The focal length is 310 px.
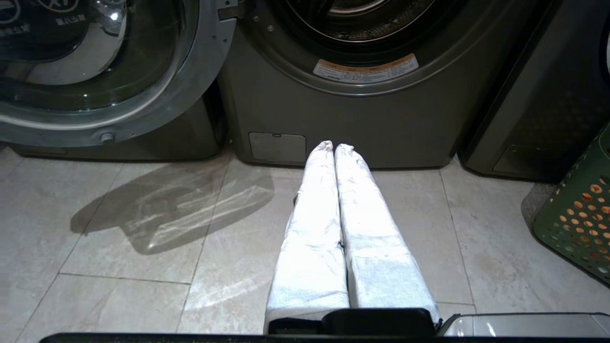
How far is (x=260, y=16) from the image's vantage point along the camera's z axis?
0.653 m

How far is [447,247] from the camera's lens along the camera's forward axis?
2.670ft

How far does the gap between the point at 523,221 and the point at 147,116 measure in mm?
991

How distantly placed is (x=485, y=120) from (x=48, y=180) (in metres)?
1.303

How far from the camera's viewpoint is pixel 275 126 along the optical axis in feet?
2.776

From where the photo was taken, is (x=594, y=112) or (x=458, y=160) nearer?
(x=594, y=112)

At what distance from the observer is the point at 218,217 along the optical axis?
87.5 centimetres

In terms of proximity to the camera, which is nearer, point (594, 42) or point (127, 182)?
point (594, 42)

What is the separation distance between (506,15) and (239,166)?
0.776 m

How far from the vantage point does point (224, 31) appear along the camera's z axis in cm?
57.8

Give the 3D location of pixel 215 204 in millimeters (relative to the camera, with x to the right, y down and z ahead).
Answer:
(-258, 80, 903)

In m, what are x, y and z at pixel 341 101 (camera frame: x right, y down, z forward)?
(0.092, -0.185, 0.765)

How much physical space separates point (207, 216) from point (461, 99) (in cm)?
73.7

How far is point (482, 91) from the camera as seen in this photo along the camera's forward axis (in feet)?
2.459

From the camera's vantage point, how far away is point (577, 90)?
69.8 centimetres

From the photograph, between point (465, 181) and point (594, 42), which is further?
point (465, 181)

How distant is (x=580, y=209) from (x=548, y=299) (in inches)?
8.97

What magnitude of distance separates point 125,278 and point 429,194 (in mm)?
852

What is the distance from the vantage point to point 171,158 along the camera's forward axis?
98.7 centimetres

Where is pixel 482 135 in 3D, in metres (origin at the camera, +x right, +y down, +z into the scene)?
(0.498, -0.117, 0.863)

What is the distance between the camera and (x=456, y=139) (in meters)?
0.872
